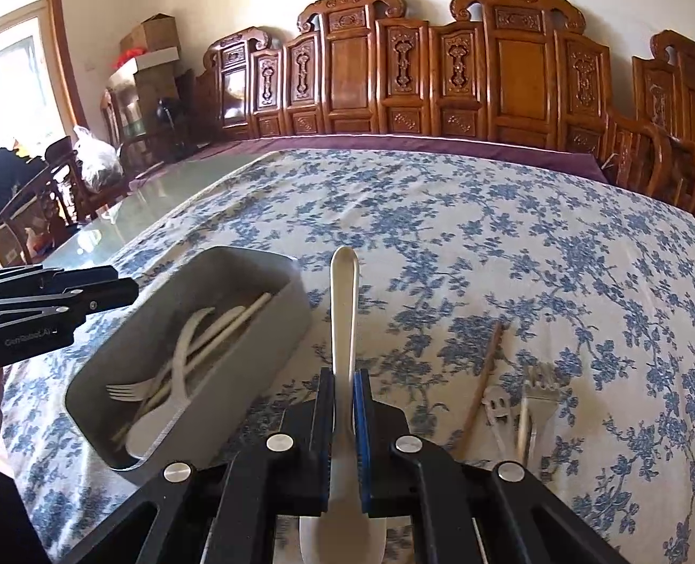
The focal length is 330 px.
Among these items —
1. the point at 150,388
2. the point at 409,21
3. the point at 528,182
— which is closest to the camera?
the point at 150,388

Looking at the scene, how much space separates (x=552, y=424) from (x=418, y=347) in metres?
0.12

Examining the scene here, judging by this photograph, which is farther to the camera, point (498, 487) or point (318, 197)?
point (318, 197)

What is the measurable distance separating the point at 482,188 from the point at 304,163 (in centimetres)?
34.5

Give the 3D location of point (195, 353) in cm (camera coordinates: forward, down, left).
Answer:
(26.2, 6.2, 13.3)

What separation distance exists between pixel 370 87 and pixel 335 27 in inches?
13.90

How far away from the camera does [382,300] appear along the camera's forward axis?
291 millimetres

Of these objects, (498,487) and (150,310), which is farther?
(150,310)

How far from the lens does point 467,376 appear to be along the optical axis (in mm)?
216

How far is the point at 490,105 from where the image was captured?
1007 millimetres

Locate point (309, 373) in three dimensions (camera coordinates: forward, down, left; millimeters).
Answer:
(239, 68, 28)

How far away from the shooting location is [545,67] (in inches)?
32.81

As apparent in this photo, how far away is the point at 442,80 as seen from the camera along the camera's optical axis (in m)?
1.05

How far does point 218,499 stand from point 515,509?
0.228ft

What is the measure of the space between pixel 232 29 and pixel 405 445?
2.06 m

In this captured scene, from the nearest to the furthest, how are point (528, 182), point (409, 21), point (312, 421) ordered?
point (312, 421) → point (528, 182) → point (409, 21)

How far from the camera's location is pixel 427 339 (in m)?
0.25

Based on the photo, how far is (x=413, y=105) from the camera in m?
1.15

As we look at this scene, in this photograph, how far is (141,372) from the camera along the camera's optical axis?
0.24m

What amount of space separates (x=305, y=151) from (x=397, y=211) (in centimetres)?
39.7

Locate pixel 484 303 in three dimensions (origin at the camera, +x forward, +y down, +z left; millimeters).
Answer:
(271, 18, -120)

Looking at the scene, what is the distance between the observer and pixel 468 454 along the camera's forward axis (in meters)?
0.17

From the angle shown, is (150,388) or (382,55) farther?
(382,55)
